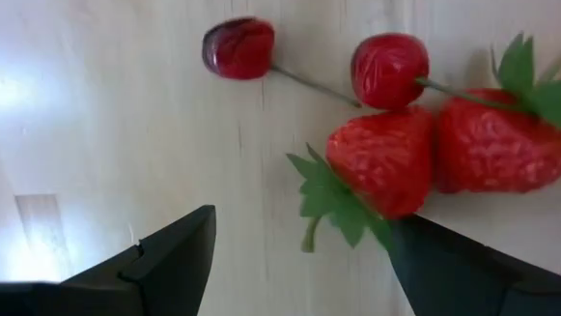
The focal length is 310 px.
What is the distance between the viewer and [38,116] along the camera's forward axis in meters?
0.132

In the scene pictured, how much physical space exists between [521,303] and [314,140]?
0.242ft

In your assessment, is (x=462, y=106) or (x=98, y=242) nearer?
(x=462, y=106)

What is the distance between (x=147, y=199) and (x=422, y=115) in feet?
0.359

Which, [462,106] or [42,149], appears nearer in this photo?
[462,106]

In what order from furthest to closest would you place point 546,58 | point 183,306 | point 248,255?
point 248,255 → point 546,58 → point 183,306

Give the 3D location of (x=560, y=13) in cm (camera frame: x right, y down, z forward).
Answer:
(8.4, -4.3, 9.6)

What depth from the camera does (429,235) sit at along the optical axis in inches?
3.20

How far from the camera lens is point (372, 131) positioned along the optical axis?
0.089 metres

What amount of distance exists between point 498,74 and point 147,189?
0.431 feet

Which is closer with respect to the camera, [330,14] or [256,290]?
[330,14]

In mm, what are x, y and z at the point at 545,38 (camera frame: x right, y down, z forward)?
(81, -37, 98)

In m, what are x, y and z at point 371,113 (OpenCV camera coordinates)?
(0.031, -0.015, 0.108)

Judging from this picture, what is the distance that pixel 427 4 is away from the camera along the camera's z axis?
0.101 m

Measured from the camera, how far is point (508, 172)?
81 mm

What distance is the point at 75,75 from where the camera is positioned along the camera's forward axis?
0.125 m

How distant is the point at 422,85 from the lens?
0.090 meters

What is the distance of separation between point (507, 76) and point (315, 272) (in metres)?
0.092

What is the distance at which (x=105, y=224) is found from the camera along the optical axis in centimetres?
13.6

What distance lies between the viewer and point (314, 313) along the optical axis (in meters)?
0.128

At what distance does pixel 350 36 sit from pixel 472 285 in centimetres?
8.1

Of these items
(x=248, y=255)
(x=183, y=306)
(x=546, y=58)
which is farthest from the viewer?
(x=248, y=255)

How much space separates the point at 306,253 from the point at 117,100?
9.7 centimetres
